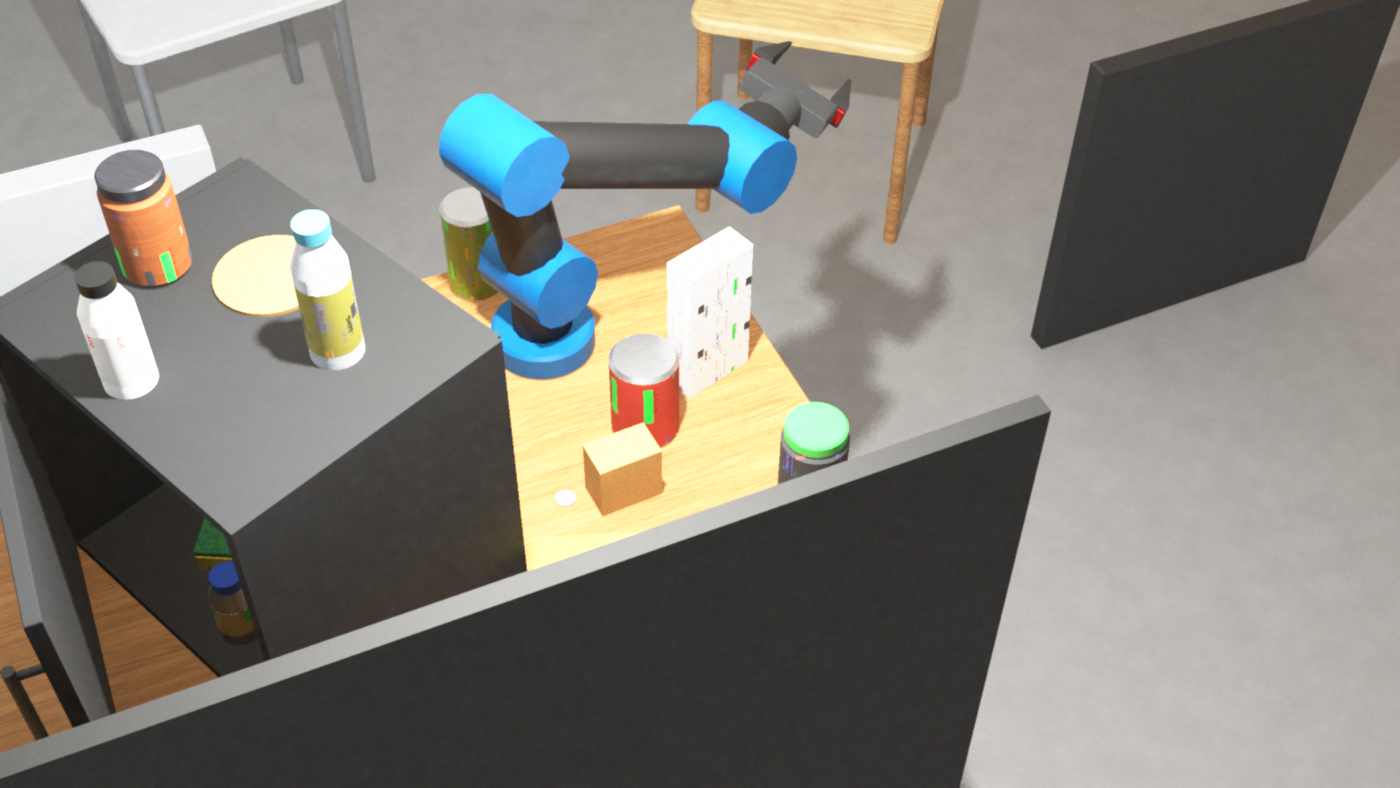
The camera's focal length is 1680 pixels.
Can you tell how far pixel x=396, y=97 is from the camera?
Roughly 3.60 m.
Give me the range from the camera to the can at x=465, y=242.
Roughly 1.88 m.
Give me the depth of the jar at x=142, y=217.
Roughly 1.43 m.
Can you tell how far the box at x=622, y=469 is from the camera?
Roughly 1.70 m.
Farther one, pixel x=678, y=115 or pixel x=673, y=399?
Pixel x=678, y=115.
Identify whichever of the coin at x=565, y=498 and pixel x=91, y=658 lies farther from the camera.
The coin at x=565, y=498.
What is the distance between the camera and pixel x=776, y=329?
Roughly 3.14 m.
